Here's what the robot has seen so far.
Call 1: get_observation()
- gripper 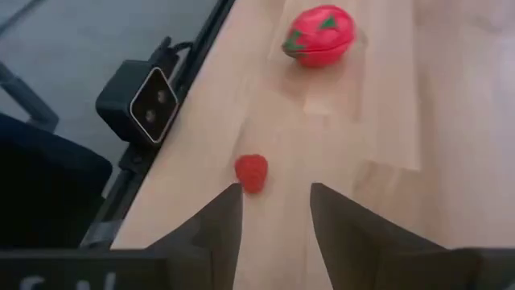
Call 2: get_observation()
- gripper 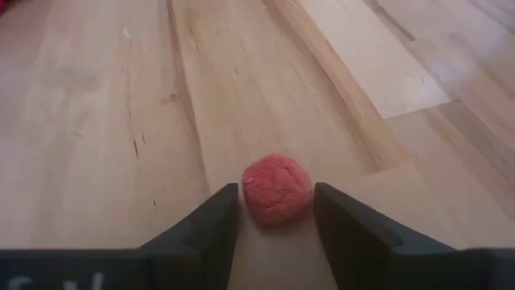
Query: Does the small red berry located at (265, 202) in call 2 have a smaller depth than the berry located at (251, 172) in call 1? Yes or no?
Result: yes
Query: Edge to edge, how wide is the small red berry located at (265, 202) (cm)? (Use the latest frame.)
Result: 2.6 cm
